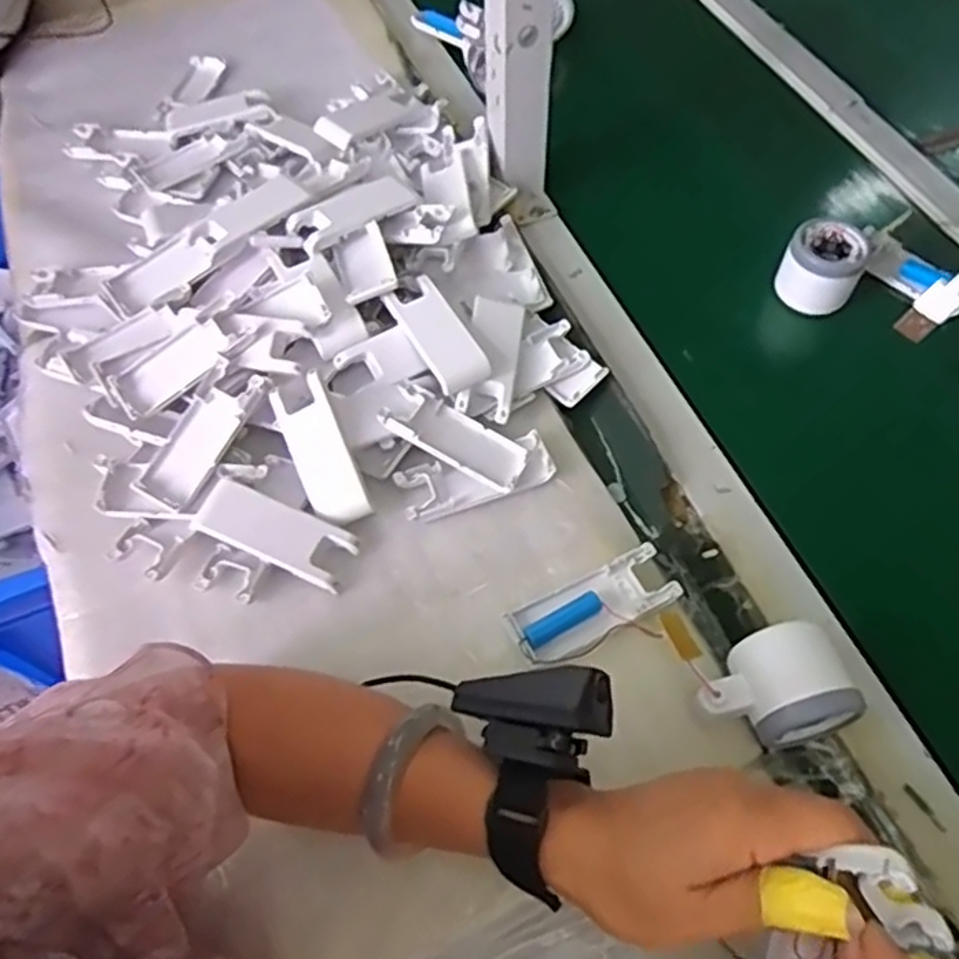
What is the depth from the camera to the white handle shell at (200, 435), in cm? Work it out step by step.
Edge pixels: (256, 374), (159, 506)
Real size parallel to the image plane ≈ 11.0 cm
Apparent size = √((256 - 159)² + (506 - 374)²) = 164 px
Focal length ≈ 770 px
Depth = focal length × real size / apparent size = 770 × 11.0 / 164 = 51.6 cm
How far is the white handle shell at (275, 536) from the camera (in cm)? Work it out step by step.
Edge pixels: (213, 486), (357, 553)
Real size parallel to the image plane ≈ 10.3 cm
Apparent size = √((357 - 213)² + (553 - 486)²) = 159 px
Depth = focal length × real size / apparent size = 770 × 10.3 / 159 = 49.9 cm
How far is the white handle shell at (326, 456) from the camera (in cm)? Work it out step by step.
Edge pixels: (308, 371), (366, 516)
Real size parallel to the image plane ≈ 10.5 cm
Apparent size = √((366 - 308)² + (516 - 371)²) = 156 px
Depth = focal length × real size / apparent size = 770 × 10.5 / 156 = 51.8 cm
